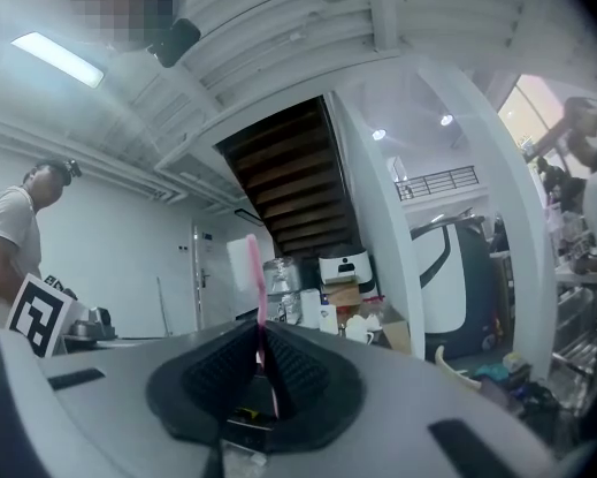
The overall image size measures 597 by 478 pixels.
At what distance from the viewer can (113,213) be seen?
143.7 centimetres

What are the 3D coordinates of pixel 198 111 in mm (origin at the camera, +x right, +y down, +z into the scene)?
(-967, -1315, 1337)

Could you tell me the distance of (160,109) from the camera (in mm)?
1140

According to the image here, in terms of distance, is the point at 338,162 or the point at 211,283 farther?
the point at 211,283

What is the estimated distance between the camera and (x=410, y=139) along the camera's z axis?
532.6 cm

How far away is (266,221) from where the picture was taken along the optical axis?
8.590 ft

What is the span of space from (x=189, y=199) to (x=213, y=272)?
1.45 m

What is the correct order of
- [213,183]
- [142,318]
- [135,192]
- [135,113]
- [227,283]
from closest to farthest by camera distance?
[135,113], [142,318], [135,192], [213,183], [227,283]

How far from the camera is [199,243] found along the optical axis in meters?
2.82

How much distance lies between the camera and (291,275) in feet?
6.53

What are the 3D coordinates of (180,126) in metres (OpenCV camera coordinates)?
(-1.246, -1.251, 1.418)

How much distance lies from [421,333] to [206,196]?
336.1 centimetres

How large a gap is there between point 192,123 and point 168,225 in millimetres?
1601

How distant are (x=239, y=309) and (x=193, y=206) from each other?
2347mm

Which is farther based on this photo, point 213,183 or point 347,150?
point 213,183

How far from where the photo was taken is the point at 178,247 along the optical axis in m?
2.37

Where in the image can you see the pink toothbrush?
[257, 280]

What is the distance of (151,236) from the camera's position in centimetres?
192.9
